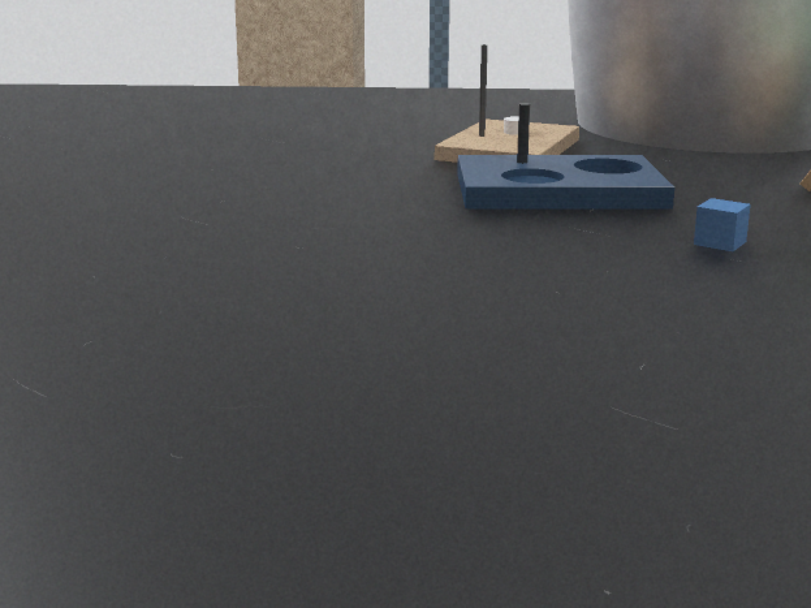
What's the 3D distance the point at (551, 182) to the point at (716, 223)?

4.1 in

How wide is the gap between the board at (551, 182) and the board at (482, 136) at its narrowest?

0.5 in

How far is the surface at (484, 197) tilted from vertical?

0 deg

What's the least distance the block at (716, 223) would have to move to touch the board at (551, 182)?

1.9 in

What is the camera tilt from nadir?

69 deg

